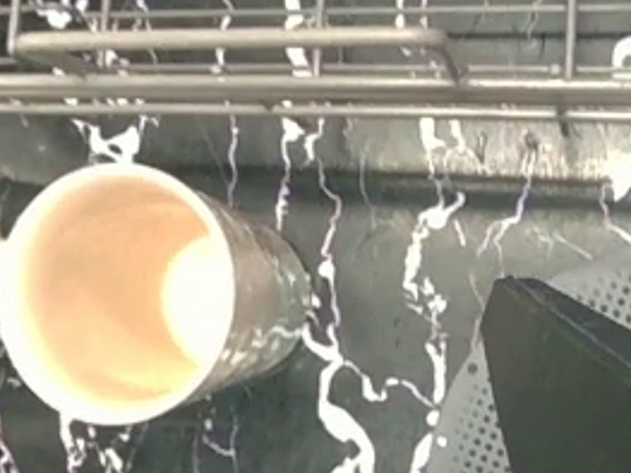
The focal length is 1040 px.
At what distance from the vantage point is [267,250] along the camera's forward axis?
433mm

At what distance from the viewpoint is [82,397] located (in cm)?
37.6

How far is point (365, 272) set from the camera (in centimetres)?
48.9

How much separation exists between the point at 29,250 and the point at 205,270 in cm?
12.7

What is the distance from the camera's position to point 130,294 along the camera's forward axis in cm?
45.8

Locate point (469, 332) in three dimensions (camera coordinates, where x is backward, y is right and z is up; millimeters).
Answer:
(-476, 66, -42)

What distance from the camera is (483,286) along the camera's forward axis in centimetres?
47.5

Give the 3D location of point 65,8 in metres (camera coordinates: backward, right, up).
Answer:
(-0.534, -0.133, 0.121)

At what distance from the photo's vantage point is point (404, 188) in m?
0.487

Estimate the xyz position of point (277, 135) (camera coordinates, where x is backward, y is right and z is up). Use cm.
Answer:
(-50.5, -2.0, 4.9)

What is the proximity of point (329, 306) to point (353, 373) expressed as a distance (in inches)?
1.28

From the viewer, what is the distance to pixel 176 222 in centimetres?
46.0

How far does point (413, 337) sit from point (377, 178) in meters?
0.074

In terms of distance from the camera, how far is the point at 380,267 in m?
0.487

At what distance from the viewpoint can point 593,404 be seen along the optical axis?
0.371ft

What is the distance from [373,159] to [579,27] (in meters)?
0.109

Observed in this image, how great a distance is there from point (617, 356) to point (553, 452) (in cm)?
1.9
